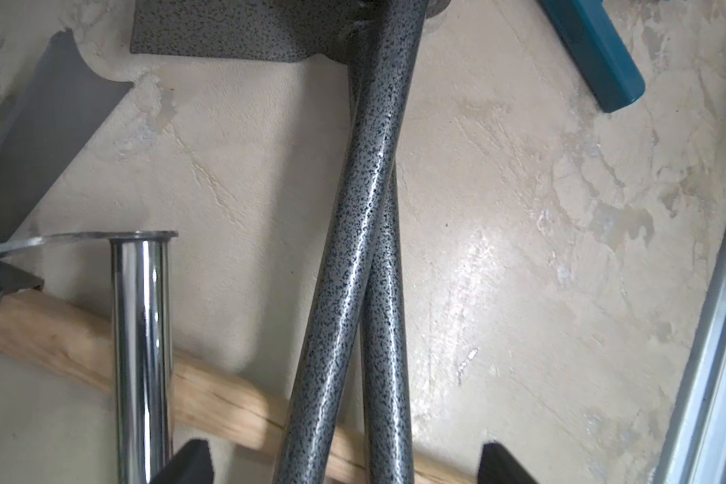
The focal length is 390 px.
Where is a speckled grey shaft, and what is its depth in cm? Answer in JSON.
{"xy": [400, 17], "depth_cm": 16.8}
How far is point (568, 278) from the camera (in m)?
0.24
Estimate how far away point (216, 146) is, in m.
0.21
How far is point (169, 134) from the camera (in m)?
0.20
